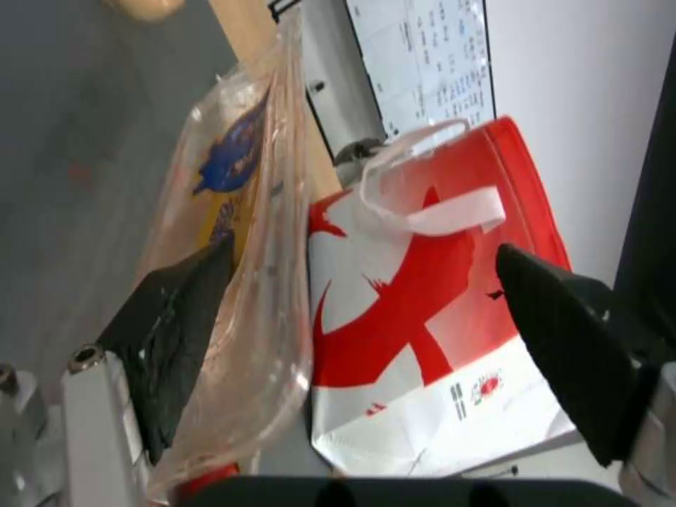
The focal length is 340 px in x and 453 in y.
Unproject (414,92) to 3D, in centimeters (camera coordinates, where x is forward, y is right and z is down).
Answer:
(307.5, 68.7, -108.6)

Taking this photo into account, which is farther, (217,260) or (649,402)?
(217,260)

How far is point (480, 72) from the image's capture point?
2714 mm

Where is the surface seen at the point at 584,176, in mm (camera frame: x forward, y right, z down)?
(3084, 2230, -527)

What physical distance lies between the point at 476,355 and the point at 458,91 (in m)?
2.84

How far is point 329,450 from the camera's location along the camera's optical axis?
1.208 feet

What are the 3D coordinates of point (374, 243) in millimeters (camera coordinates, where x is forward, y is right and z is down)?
(391, 42, -9)

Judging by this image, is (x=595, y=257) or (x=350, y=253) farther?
(x=595, y=257)

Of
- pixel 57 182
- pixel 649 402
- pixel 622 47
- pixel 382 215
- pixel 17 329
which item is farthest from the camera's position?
pixel 622 47

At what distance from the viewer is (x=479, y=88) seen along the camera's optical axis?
2.80 meters

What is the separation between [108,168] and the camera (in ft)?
0.67

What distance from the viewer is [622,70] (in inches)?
99.74

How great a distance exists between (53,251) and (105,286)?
0.091 ft

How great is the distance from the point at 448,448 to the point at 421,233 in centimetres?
20.7

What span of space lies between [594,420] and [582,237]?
13.726 ft

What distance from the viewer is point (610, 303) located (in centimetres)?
8.8

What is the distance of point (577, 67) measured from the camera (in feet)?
8.30

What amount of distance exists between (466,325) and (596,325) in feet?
0.85

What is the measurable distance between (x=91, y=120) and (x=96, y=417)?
0.19m

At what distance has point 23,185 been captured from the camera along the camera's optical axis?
15.9cm

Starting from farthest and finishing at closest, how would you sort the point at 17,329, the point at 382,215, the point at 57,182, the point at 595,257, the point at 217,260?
1. the point at 595,257
2. the point at 382,215
3. the point at 57,182
4. the point at 17,329
5. the point at 217,260

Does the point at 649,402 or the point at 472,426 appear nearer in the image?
the point at 649,402

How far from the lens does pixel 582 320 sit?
8.7 centimetres
